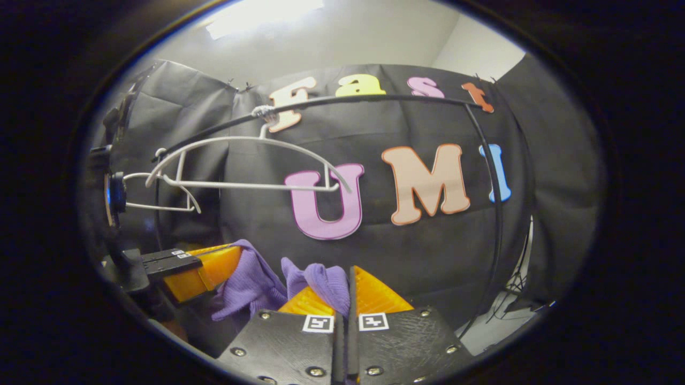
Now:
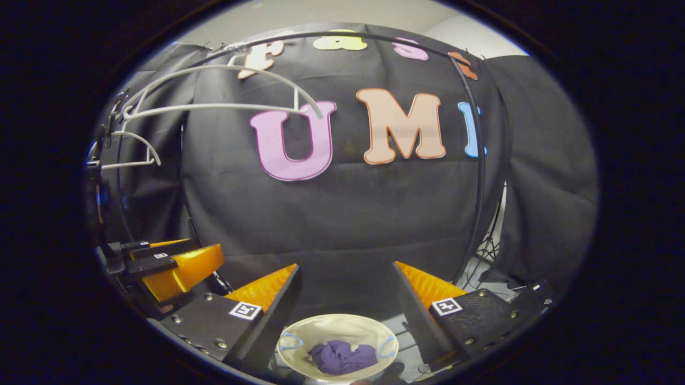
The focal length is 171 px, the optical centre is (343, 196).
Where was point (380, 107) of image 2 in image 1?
[404, 168]
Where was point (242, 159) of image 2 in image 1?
[278, 216]
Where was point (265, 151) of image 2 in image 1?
[300, 211]
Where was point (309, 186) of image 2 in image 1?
[341, 245]
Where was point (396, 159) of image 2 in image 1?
[422, 218]
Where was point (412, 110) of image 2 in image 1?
[435, 165]
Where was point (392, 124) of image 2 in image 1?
[417, 184]
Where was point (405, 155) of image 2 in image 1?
[431, 213]
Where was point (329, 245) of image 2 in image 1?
hidden
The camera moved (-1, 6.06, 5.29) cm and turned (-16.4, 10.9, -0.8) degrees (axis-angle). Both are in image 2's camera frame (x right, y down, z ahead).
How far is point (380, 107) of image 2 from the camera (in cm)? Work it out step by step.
In image 1: (404, 168)
Lens distortion: too large to triangulate
Estimated depth ≈ 49.3 cm
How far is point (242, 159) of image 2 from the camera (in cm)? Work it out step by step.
In image 1: (278, 216)
Lens distortion: too large to triangulate
Estimated depth ≈ 51.9 cm
